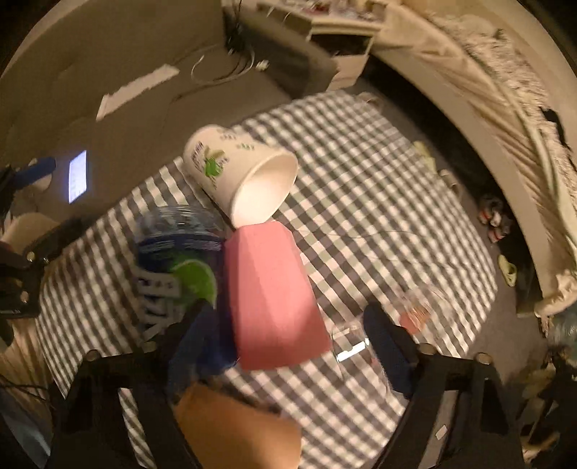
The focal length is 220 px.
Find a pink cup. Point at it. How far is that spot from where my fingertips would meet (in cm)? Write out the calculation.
Where the fingertips would meet: pixel (289, 303), depth ≈ 12.9 cm
Pink cup: pixel (277, 319), depth ≈ 12.6 cm
Ahead = object depth - fingertip depth = 12.6 - 12.9 = -0.3 cm
Right of the fingertips ≈ -0.7 cm
Down from the fingertips ≈ 0.9 cm
Total distance = √(ahead² + right² + down²) = √((-0.3)² + (-0.7)² + 0.9²) = 1.2 cm
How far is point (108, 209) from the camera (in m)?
0.397
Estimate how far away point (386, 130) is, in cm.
25.9
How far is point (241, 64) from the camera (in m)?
0.553
